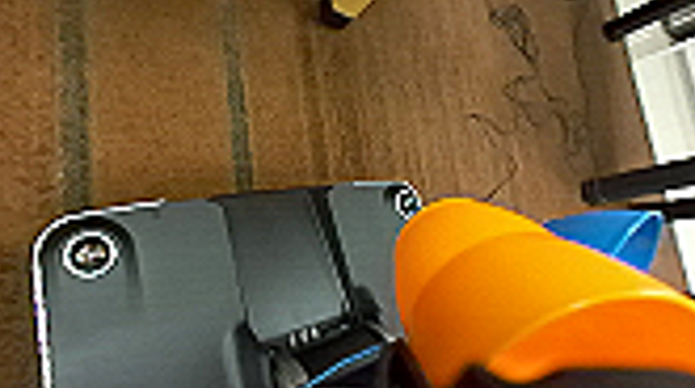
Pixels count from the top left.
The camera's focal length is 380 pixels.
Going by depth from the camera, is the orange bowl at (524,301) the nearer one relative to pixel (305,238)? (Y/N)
Y
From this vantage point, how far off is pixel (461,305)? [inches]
5.0 in
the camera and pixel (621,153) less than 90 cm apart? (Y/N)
N
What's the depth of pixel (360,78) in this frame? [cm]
118.3 cm
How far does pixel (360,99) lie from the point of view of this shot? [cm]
116.1 cm
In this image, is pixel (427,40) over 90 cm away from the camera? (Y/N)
Y
